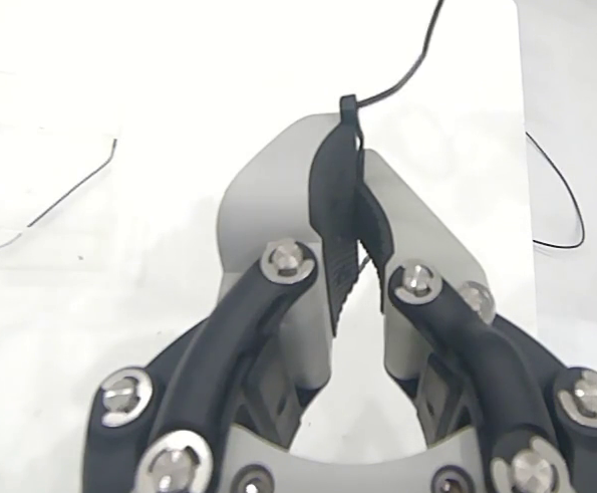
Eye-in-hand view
Is point (123, 422) at less than 10 cm from the camera?
[a] No
[b] Yes
-> b
Would you say point (354, 426) or point (264, 329) is farther from the camera?
[a] point (264, 329)
[b] point (354, 426)
-> b
I need to know if point (444, 62) is closer than 20 cm to the camera.
[a] Yes
[b] No
-> b
So how far away from us is point (211, 26) in this picture?
[a] 19.8 cm
[b] 37.0 cm
-> b
Would point (170, 2) be farther from the viewpoint than point (514, 465)?
[a] No
[b] Yes
-> b
